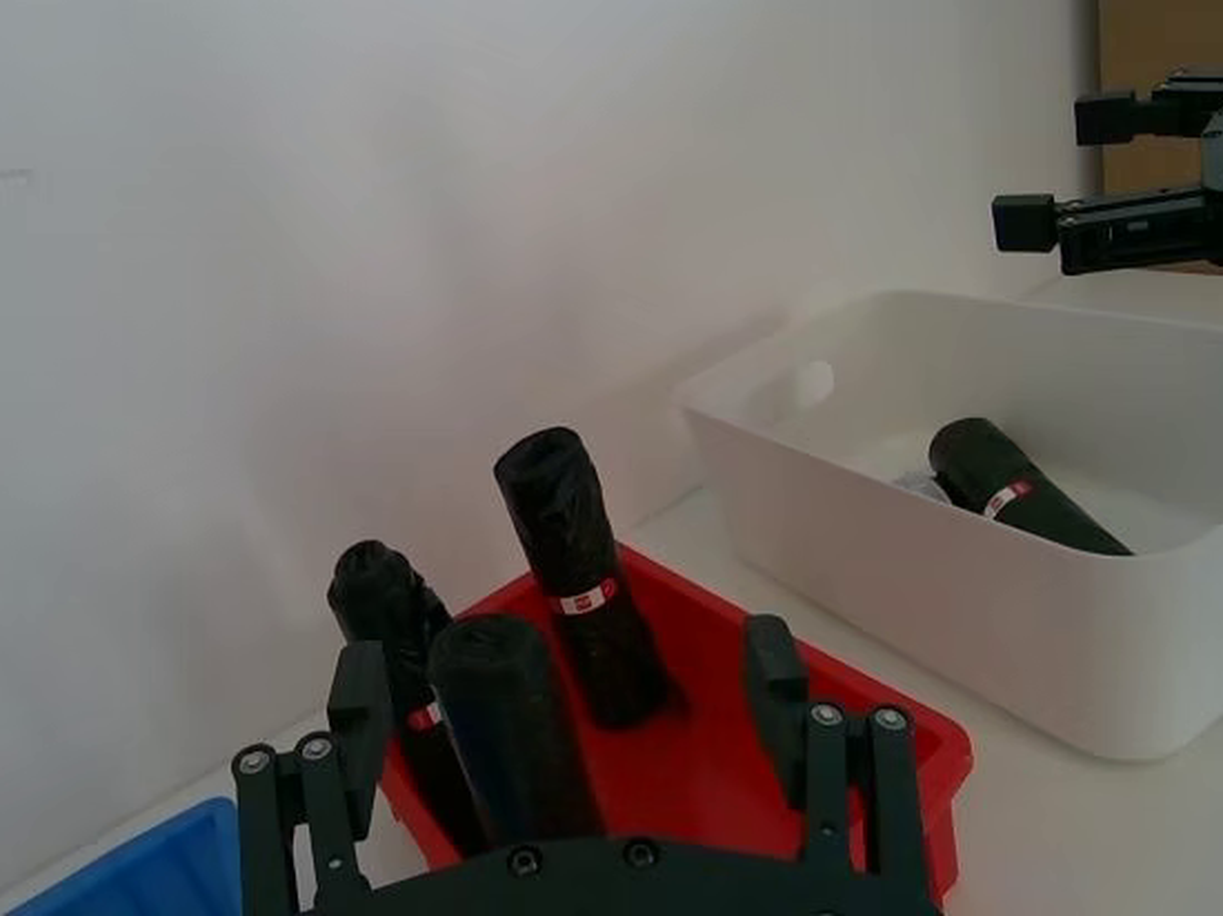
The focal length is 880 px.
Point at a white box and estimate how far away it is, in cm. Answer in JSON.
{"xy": [1110, 650], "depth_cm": 33.0}
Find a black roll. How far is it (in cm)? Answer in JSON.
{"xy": [492, 665], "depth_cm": 27.9}
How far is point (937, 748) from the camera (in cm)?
31.9
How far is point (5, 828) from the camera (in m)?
0.471
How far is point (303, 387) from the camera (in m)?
0.507
